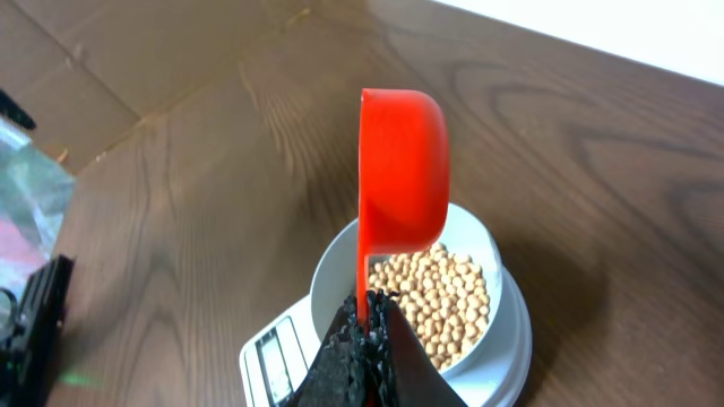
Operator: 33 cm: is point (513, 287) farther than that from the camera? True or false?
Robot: false
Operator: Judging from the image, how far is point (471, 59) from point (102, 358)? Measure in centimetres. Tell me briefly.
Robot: The estimated distance from point (102, 358) to point (471, 59) is 57.6 cm.
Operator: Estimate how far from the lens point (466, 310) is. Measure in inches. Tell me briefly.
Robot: Measured from the camera, point (466, 310) is 9.1 in away.
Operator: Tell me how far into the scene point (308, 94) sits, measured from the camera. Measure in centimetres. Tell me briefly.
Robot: In camera coordinates, point (308, 94) has a depth of 60.3 cm.
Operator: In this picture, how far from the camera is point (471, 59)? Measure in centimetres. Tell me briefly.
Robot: The distance between the lens and point (471, 59) is 47.4 cm.
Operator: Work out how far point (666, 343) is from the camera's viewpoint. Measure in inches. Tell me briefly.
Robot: Point (666, 343) lies at roughly 8.6 in from the camera.
